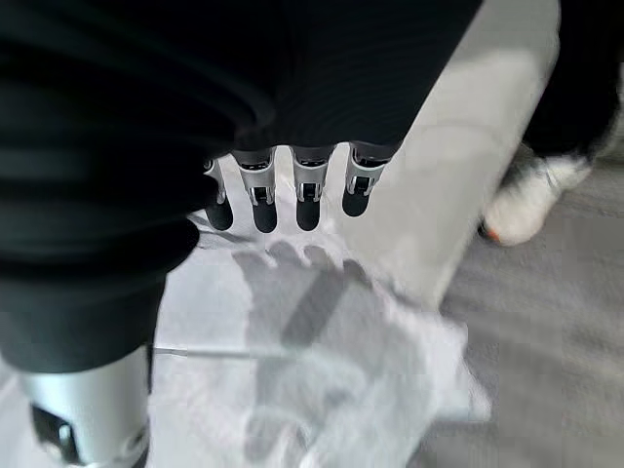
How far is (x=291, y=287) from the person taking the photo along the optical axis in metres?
0.224

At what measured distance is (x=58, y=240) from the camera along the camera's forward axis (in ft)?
0.161

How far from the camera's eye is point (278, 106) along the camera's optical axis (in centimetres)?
7.2

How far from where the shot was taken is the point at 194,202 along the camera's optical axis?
0.065m

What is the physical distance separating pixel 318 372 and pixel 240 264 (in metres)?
0.096

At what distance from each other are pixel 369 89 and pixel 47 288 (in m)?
0.076

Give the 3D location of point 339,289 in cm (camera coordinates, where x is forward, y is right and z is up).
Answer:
(22.5, 3.1, -3.0)

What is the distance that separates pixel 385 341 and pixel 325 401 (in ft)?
0.191

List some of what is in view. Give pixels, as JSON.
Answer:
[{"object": "crumpled cloth", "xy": [331, 370]}]

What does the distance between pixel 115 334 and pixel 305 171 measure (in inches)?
4.10

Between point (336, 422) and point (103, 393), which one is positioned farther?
point (336, 422)

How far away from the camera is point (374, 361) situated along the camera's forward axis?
0.704 feet

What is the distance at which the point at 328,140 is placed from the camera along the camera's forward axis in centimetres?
8.9

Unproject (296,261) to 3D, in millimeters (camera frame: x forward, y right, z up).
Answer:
(229, 0, -10)

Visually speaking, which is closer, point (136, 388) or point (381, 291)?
point (136, 388)

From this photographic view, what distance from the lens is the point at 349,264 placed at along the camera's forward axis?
9.05 inches

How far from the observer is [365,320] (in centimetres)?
21.9

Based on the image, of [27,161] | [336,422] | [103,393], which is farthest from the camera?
[336,422]
